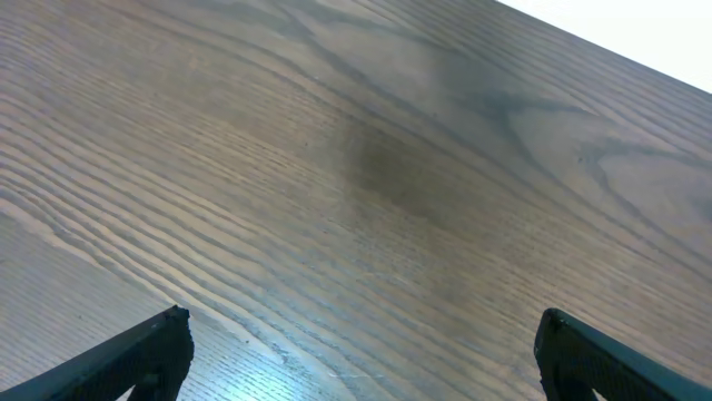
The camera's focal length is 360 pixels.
Estimate the distance from the camera to pixel (x=295, y=181).
29.4 cm.

At what distance from the camera does pixel (x=61, y=233) appear?
28.0 cm.

the depth at pixel (x=325, y=338)?
26.9 cm.

please estimate depth for pixel (x=304, y=140)
30.1 cm.

Depth of pixel (x=407, y=45) from the viewer?
32.3 cm.

how far apart pixel (x=407, y=45) and pixel (x=325, y=338)
25.7 cm.

Quick one: depth of pixel (x=481, y=97)?
31.3 cm.

